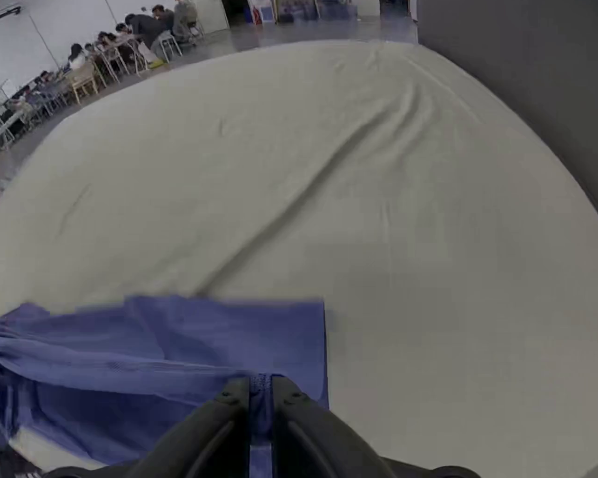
distance camera the spot at (372, 124)
a. 21.8 cm
b. 47.6 cm
c. 104.2 cm
d. 227.8 cm
Answer:
b
please estimate depth for the spot at (442, 114)
a. 23.3 cm
b. 50.2 cm
Answer:
b
The spot at (171, 182) vs the spot at (294, 237): how much deeper into the scene is the first?
a. 6.4 cm
b. 10.2 cm
Answer:
b
Give the depth of the spot at (191, 290) relative to the camera.
a. 54.9 cm
b. 104.8 cm
c. 28.8 cm
d. 15.1 cm
Answer:
c
How far is the spot at (294, 237) to the spot at (372, 124)?
a. 30.6 cm
b. 53.0 cm
Answer:
a
Give me the depth of the spot at (233, 85).
a. 41.4 cm
b. 70.1 cm
Answer:
b
Give the depth of the spot at (452, 460) relative to the camera.
a. 16.0 cm
b. 34.1 cm
Answer:
a
